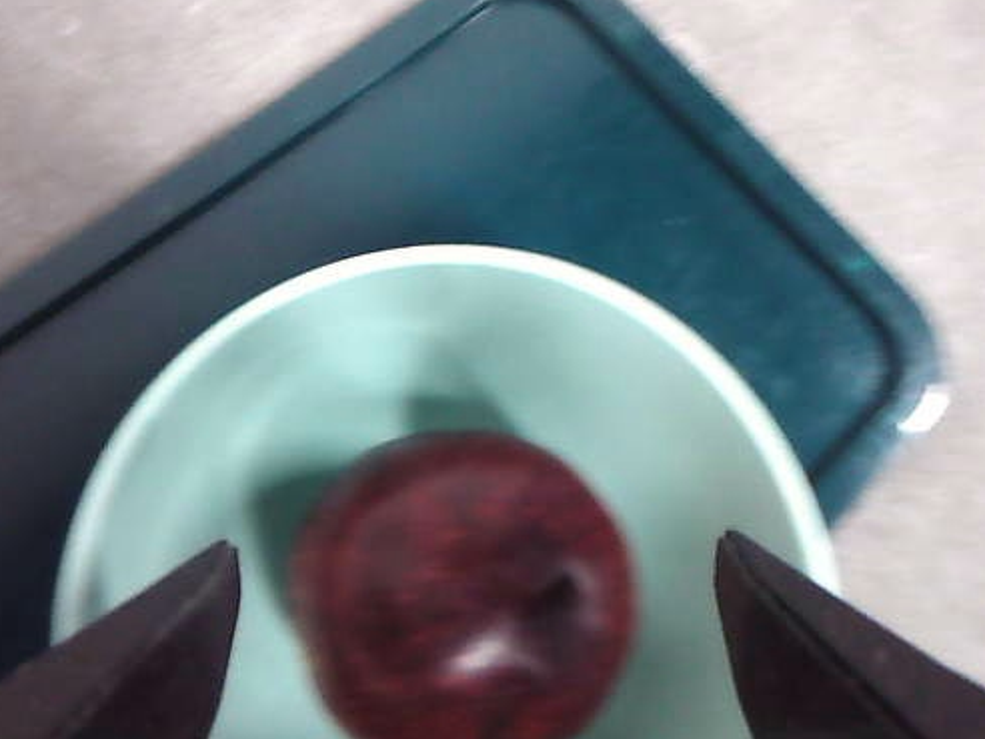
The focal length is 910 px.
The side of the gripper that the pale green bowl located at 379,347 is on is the left.
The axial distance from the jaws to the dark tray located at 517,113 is 14 centimetres.
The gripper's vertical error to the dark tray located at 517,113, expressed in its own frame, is 4 centimetres up.
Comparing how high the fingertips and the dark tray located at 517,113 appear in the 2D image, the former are lower.
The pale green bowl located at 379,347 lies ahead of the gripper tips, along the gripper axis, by 7 centimetres.
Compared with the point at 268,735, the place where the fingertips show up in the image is higher.
